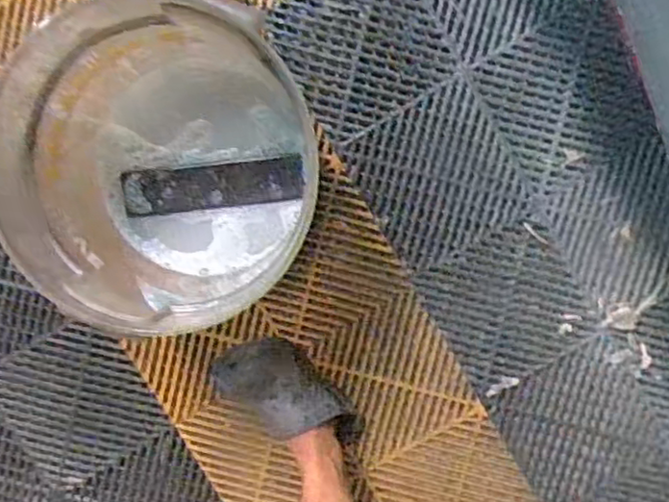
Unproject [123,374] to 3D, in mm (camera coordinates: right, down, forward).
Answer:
(-290, 170, 955)

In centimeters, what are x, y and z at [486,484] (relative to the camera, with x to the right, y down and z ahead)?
(21.6, 33.1, 96.2)

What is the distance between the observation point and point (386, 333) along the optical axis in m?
0.942

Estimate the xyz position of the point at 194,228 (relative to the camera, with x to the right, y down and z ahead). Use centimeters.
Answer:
(-16.8, -2.7, 84.0)

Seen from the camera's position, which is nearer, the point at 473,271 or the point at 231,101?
the point at 231,101

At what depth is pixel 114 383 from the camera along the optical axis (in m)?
0.964

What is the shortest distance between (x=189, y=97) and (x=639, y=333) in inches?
25.74

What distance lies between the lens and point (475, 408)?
37.27 inches

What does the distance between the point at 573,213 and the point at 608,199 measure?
49 millimetres

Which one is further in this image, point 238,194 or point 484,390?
point 484,390

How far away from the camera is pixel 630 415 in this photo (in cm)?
93.1

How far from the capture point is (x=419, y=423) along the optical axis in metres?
0.959

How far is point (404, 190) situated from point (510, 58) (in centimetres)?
21.1

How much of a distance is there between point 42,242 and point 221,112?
26.0cm

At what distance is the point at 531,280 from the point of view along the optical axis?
2.993 feet

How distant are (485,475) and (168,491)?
0.450m

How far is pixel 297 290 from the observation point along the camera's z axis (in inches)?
36.11

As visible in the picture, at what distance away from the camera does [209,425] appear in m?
0.960

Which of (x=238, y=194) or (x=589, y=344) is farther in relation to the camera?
(x=589, y=344)

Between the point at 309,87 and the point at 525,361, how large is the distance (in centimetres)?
46.2

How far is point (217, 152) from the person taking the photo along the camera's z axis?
82.9 cm
